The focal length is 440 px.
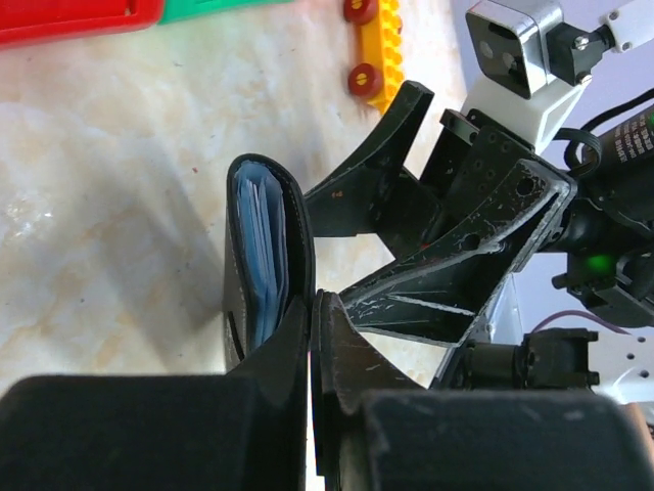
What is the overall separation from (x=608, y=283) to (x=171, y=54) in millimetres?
295

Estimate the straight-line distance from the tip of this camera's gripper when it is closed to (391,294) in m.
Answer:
0.07

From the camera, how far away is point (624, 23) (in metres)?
0.19

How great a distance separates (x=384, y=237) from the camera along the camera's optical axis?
0.29 metres

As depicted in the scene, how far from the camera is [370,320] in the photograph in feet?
0.73

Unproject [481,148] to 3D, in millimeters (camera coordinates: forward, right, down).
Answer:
(229, 80, -50)

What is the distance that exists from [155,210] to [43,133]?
0.189ft

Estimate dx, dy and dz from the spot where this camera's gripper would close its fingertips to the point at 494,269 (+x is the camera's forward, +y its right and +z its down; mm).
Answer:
(64, 83, -8)

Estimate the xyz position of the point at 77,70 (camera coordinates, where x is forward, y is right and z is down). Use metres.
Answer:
(0.185, -0.107, -0.075)

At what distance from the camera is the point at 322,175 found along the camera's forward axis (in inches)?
13.16

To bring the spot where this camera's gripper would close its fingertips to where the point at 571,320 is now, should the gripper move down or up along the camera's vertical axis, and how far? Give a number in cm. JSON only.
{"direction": "down", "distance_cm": 11.8}

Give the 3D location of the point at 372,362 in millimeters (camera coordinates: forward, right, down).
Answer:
(92, 9, 24)

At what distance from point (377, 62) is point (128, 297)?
281mm

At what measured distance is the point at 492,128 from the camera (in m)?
0.22

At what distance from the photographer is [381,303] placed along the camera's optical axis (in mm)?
217

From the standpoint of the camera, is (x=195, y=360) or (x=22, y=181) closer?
(x=22, y=181)

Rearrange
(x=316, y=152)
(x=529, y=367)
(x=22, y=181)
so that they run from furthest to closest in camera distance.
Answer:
(x=529, y=367)
(x=316, y=152)
(x=22, y=181)

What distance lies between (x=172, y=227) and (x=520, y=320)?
2.623 feet

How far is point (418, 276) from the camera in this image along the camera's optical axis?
8.41 inches

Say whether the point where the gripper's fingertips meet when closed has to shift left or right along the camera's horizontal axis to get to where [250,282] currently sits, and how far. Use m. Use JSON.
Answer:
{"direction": "left", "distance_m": 0.022}

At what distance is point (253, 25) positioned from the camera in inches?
11.00

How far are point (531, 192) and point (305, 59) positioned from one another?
203 mm

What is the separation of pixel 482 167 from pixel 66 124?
0.641 ft

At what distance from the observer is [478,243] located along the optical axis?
0.664ft

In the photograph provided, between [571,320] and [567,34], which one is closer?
[567,34]

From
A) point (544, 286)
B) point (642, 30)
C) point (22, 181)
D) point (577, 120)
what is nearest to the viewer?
point (22, 181)

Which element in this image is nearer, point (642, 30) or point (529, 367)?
point (642, 30)
